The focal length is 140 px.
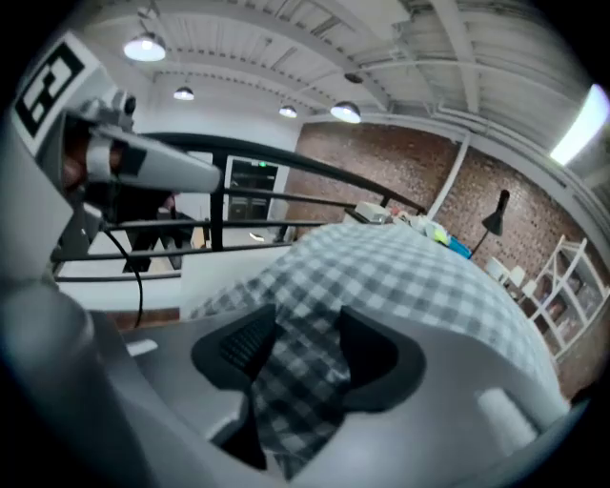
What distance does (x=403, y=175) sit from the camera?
8.014 feet

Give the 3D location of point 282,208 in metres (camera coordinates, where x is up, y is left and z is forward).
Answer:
(1.364, 1.078, 6.392)

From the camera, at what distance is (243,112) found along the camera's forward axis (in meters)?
3.88

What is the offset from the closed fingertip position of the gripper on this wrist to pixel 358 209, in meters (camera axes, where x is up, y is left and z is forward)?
(0.248, -0.357, 0.815)

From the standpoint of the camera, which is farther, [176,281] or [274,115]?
[274,115]

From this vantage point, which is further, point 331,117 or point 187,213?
point 187,213

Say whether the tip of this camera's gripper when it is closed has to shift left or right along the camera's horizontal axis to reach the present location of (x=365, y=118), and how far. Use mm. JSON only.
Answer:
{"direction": "right", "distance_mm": 1521}

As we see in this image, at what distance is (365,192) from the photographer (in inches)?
127.10

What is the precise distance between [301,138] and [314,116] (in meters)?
1.13

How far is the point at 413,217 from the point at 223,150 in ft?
3.25

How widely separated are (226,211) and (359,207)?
634.0cm

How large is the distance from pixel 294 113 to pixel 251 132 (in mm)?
1944

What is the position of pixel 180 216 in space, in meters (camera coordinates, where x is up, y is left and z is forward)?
(0.814, 4.761, 4.405)

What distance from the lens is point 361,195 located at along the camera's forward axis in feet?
10.93

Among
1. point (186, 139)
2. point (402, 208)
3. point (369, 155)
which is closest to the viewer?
point (186, 139)

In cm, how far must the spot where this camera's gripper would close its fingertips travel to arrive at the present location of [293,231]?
566.3

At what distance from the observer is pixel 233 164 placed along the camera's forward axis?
5.01 metres

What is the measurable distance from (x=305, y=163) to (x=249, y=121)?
561.7 cm

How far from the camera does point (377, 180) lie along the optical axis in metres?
2.93

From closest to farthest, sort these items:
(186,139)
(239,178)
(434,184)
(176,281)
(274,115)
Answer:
(186,139) < (176,281) < (434,184) < (274,115) < (239,178)

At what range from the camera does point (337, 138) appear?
381.9 centimetres

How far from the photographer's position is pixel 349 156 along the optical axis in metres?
3.53

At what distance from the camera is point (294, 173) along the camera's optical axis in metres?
5.89

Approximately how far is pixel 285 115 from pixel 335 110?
4015mm

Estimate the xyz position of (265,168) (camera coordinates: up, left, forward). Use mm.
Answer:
(3065, 1789, 5809)

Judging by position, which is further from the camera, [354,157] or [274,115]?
[274,115]

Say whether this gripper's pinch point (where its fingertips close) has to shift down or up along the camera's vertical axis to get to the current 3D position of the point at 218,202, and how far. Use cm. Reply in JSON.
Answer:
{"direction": "up", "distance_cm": 21.6}
